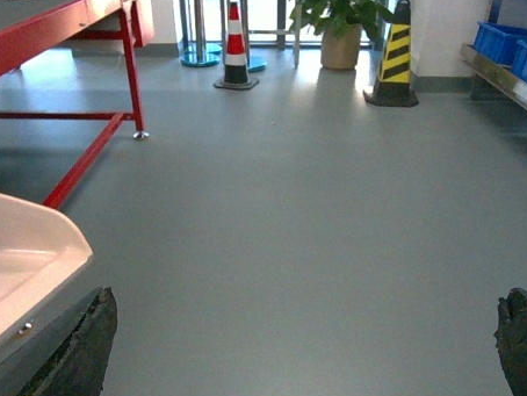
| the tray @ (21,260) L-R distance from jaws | Left by 17 cm. |
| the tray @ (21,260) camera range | 31 cm. |
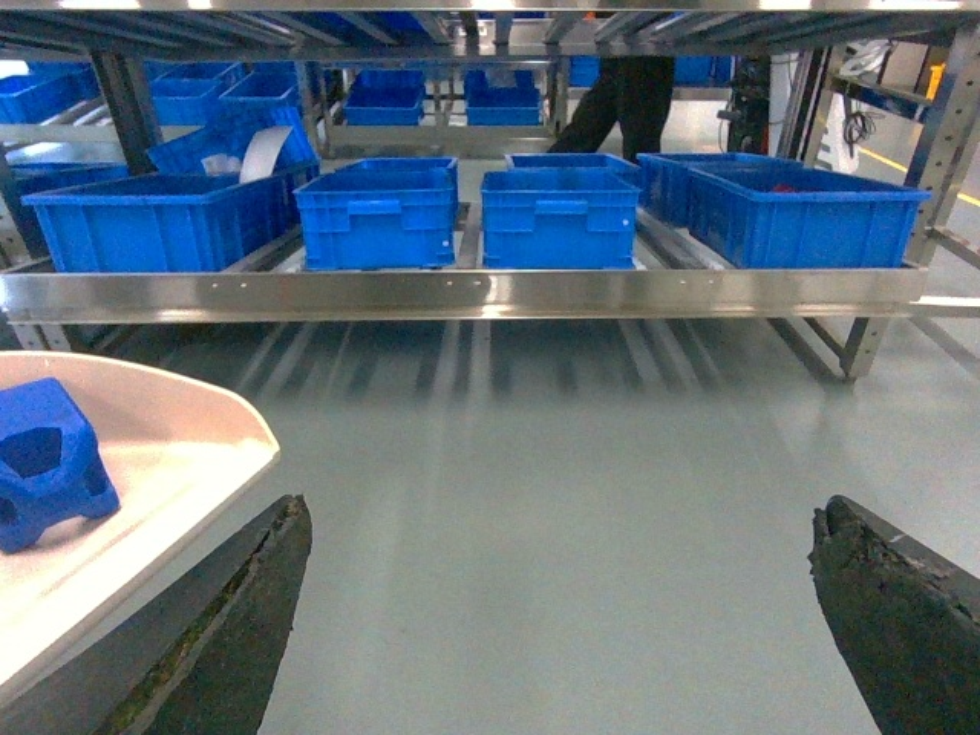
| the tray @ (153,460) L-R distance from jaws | Left by 18 cm. |
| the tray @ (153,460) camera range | 30 cm. |
